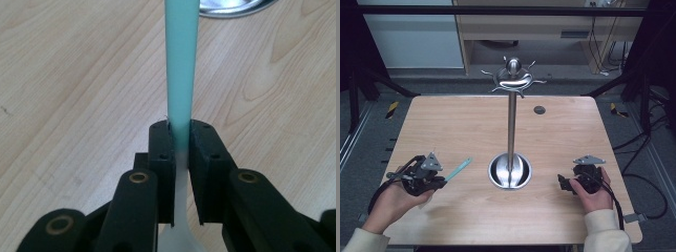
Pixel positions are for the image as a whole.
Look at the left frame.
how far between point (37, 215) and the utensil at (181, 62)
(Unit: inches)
7.2 in

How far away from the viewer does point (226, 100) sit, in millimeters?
206 mm

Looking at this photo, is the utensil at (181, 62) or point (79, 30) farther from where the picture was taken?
Point (79, 30)

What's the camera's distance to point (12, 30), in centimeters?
23.1 cm

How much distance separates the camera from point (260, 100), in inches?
8.1 in

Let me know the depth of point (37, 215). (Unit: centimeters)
19.0 cm

